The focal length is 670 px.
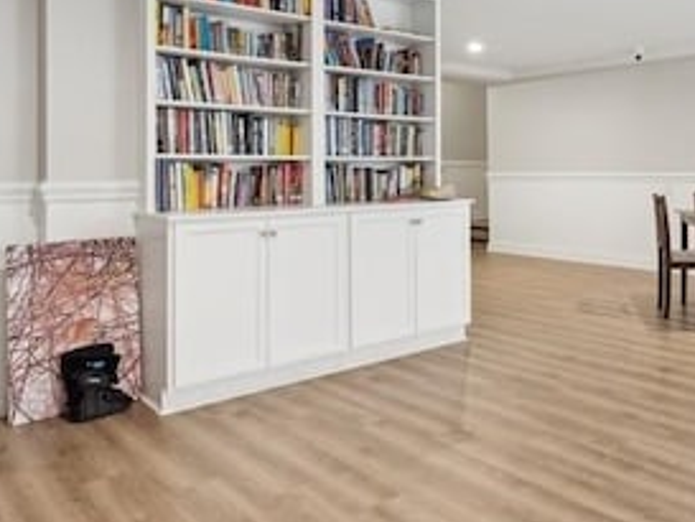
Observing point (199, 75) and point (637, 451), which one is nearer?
point (637, 451)

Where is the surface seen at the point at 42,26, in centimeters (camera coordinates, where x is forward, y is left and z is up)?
(361, 141, 116)

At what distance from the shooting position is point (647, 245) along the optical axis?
23.1 feet

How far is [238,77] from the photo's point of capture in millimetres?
3947

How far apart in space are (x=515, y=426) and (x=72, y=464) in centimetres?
175

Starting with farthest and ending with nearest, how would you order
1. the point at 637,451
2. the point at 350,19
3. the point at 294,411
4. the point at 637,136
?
the point at 637,136 > the point at 350,19 > the point at 294,411 > the point at 637,451

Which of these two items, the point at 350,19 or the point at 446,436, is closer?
the point at 446,436

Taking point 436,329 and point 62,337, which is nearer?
point 62,337

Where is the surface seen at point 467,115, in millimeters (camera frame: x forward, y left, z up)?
(10772, -1989, 2393)

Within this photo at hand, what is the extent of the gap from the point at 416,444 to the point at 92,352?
1.63m

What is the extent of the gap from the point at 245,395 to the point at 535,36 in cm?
443

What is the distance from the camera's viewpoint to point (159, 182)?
378cm

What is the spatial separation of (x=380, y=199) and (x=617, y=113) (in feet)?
13.9

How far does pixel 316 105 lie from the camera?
157 inches

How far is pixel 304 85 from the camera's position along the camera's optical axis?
407cm

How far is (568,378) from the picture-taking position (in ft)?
11.8

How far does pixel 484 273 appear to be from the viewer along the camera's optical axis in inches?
290

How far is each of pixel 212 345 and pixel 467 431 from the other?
4.38 ft

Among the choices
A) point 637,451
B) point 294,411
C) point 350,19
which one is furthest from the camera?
point 350,19

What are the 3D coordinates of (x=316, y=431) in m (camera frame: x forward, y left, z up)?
(3.18, 0.09, -0.72)

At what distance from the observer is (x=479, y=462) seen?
269 centimetres

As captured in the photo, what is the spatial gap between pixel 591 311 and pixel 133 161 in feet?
11.1

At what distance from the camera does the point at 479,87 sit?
35.2ft
